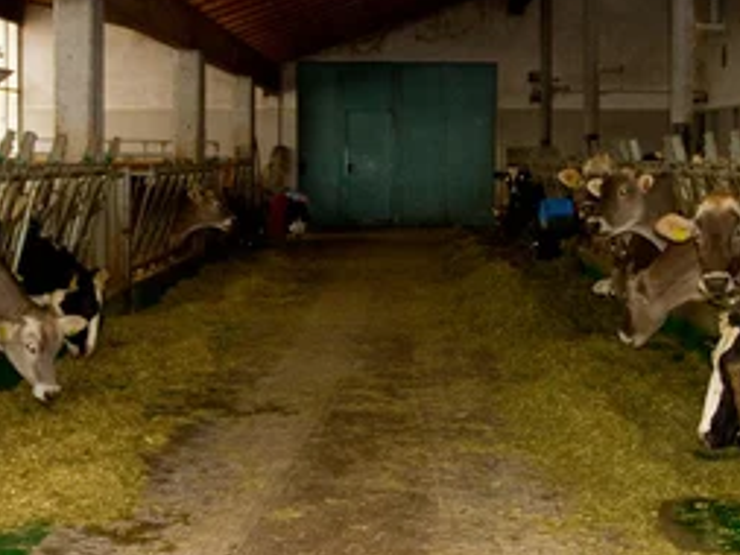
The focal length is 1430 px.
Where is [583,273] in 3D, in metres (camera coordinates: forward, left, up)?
(14.98, -2.24, 0.05)

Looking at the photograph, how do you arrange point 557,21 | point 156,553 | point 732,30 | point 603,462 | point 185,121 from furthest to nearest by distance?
point 557,21 > point 732,30 > point 185,121 > point 603,462 > point 156,553

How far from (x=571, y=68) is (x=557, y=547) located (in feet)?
72.0

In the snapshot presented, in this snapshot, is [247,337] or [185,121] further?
[185,121]

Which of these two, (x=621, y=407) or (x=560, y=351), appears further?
(x=560, y=351)

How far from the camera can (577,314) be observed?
1179 cm

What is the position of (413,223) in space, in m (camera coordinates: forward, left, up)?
(27.60, -0.85, 1.05)

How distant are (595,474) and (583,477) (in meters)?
0.06

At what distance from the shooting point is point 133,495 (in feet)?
20.4

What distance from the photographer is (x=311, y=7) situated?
20.1m

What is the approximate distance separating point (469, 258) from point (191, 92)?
3.94 meters

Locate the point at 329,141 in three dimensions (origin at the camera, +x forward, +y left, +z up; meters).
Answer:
(27.60, 0.79, 2.63)

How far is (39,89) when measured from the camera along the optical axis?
82.3 feet

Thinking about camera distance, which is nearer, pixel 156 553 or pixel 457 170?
pixel 156 553

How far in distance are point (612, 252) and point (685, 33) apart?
2.15 m

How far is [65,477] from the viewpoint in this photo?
6271mm

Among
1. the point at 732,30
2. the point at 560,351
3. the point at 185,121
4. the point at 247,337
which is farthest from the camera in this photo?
the point at 732,30

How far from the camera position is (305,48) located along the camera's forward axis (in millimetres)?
26102

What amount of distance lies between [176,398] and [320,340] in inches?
113

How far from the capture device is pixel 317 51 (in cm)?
2709

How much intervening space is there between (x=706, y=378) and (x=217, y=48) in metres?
11.2

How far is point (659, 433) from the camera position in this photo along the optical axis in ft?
23.9

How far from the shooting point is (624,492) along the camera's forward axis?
6.12 metres
